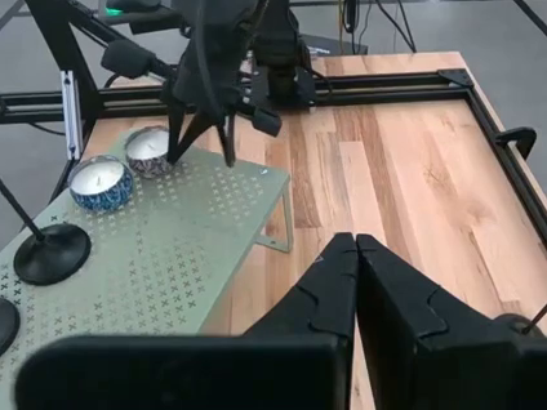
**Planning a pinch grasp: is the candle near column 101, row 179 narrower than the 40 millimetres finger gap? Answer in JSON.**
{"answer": false}

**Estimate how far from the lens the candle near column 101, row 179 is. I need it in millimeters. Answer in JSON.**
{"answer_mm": 441}

